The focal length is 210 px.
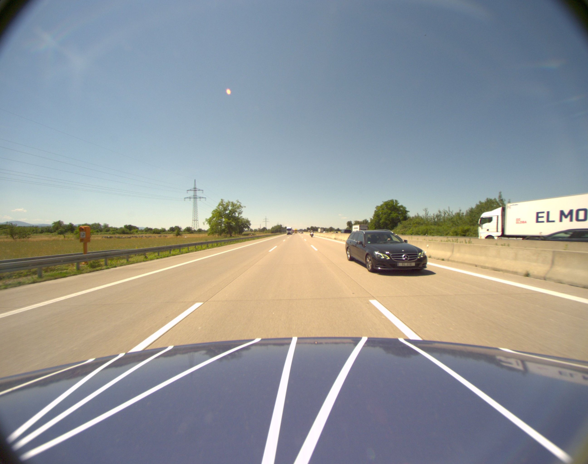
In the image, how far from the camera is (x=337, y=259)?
38.2ft

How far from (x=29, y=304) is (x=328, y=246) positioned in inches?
720

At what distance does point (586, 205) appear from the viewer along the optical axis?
1361cm

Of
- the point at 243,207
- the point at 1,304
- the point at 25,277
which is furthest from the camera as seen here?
the point at 243,207

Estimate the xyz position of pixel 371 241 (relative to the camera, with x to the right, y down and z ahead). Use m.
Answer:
(4.14, 0.40, 11.14)

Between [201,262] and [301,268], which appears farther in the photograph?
[201,262]

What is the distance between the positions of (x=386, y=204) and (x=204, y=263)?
73.5m

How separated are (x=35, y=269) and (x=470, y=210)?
6066cm

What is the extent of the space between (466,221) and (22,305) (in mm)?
56306

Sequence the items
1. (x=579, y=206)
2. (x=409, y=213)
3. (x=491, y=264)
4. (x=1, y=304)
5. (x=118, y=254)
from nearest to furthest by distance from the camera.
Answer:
(x=1, y=304) < (x=491, y=264) < (x=118, y=254) < (x=579, y=206) < (x=409, y=213)

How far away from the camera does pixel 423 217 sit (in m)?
57.6

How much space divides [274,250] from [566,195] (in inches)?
844

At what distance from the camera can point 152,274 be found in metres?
8.90

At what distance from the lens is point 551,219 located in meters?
15.5

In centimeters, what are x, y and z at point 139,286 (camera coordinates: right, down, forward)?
(-512, 172, 680)

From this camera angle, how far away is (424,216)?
6953 centimetres

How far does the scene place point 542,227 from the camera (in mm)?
16091

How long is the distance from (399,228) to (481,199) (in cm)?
2090

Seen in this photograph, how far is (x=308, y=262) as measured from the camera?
1086 cm

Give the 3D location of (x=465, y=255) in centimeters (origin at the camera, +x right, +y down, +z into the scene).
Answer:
(696, 87, 843)

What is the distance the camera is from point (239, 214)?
65.9 metres

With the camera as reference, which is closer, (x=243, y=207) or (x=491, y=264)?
(x=491, y=264)

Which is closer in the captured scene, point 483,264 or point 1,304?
point 1,304
